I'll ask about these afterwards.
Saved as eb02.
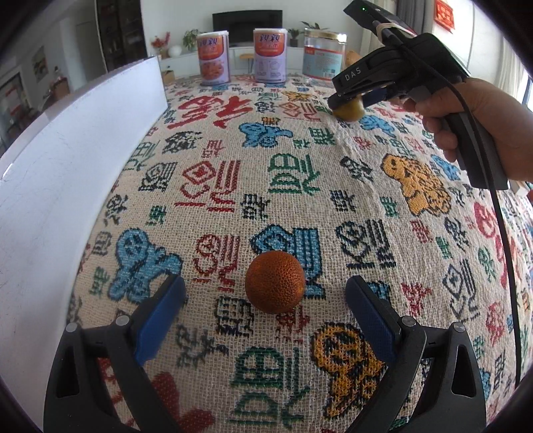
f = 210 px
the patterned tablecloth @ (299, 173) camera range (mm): 168
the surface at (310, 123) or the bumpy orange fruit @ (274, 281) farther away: surface at (310, 123)
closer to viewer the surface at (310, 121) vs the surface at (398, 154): surface at (398, 154)
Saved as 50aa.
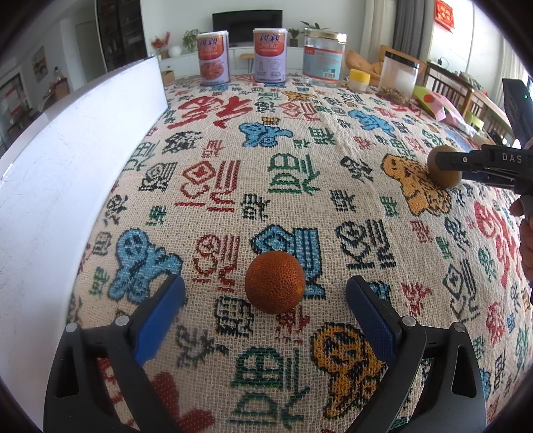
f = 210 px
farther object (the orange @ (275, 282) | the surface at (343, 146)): surface at (343, 146)
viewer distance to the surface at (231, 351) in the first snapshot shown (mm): 89
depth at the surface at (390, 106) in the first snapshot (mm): 307
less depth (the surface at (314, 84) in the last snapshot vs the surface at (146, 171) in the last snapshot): surface at (146, 171) in the last snapshot
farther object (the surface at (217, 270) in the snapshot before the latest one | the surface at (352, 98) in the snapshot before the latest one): surface at (352, 98) in the snapshot before the latest one
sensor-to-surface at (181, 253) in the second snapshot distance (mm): 123
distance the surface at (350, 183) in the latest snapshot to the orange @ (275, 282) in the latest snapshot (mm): 117
